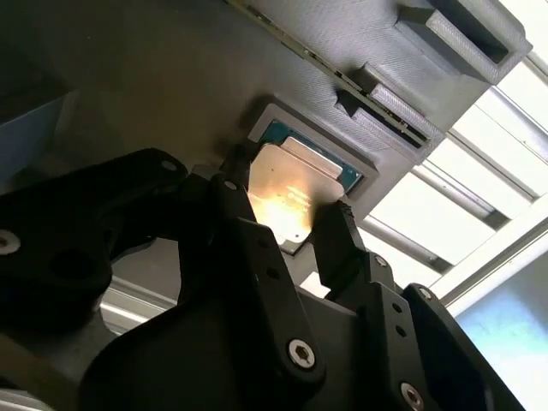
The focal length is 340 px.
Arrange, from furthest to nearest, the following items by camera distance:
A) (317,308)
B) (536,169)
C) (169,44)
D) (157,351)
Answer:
1. (536,169)
2. (169,44)
3. (317,308)
4. (157,351)

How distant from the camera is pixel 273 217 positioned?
0.151 m

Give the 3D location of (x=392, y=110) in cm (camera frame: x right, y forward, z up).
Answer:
(4.2, 11.9, 3.3)

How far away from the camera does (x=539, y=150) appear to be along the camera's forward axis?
0.538ft

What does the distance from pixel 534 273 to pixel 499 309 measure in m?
0.038

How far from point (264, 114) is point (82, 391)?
0.352ft

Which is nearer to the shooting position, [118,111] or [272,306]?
[272,306]

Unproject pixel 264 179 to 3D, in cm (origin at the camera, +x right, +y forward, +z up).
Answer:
(-0.4, 14.2, 1.1)

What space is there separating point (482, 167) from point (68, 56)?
192 millimetres

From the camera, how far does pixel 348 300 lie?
0.345ft

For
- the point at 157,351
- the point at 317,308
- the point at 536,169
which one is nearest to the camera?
the point at 157,351

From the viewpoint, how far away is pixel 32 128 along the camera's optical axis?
123 mm

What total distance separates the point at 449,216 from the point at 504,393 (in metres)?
0.116

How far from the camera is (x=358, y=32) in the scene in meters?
0.127

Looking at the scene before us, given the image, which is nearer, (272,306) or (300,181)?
(272,306)

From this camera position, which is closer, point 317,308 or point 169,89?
point 317,308

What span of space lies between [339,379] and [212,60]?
0.387 feet

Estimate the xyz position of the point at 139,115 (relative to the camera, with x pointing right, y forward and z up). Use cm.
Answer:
(-5.6, 14.3, 3.8)

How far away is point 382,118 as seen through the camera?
12.1cm

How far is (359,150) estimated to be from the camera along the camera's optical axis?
0.499ft

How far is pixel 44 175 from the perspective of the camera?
0.156 metres

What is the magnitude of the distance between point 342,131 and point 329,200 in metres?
0.031

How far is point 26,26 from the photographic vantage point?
12.4 cm
